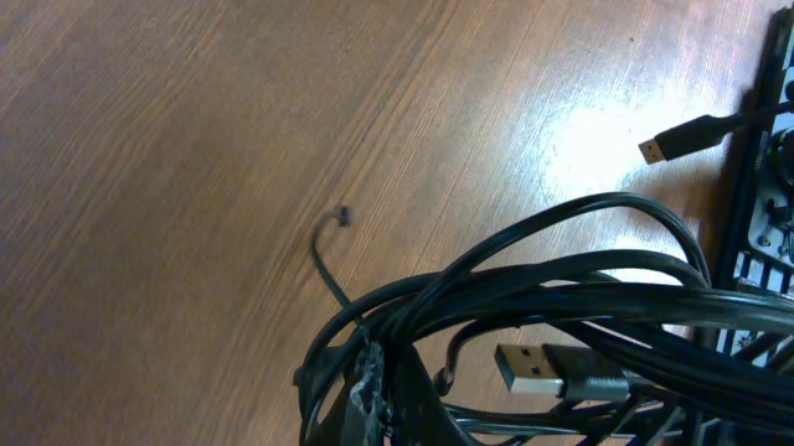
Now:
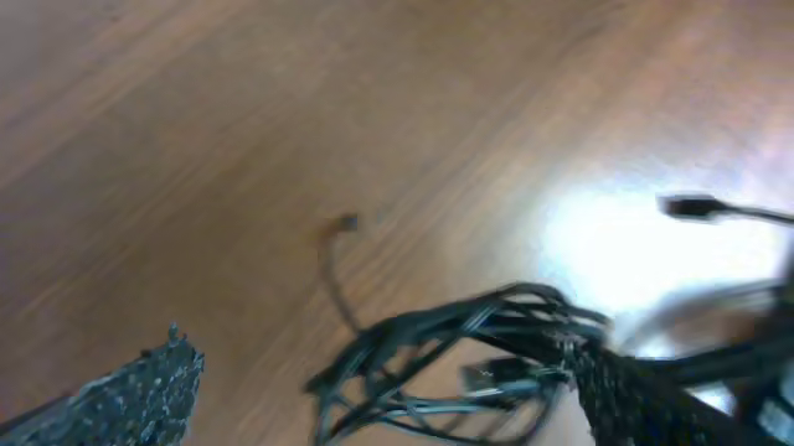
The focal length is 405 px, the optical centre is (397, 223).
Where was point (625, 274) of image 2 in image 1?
[578, 166]
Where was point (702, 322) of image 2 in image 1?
[662, 194]
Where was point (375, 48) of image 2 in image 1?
out of view
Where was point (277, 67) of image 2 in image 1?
[164, 42]
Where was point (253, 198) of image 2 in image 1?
[177, 185]
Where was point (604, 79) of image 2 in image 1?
out of view
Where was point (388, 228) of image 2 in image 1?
[326, 180]
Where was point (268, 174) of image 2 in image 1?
[186, 156]
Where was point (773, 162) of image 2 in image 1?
[703, 18]
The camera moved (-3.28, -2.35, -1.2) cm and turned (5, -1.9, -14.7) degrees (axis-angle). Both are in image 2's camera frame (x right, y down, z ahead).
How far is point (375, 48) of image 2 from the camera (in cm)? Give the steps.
Same point in image 1: out of view, so can't triangulate
Depth by eye ≈ 39.1 cm
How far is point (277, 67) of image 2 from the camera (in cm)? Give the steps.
Same point in image 1: (164, 42)
Lens distortion: small
Corrected for the turn = (164, 42) rotated by (-5, 1.9, 14.7) degrees = (236, 37)
Parallax in x = 236 - 277 = -41 px
Pixels from centre = 236 - 397 = -161 px
Depth = (focal length · move right - pixels from centre · move ahead) / parallax = (405 · (-3.28) - (-161) · (-1.2)) / (-41) = (-1328.4 - 193.2) / (-41) = -1521.6 / (-41) = 37.1 cm
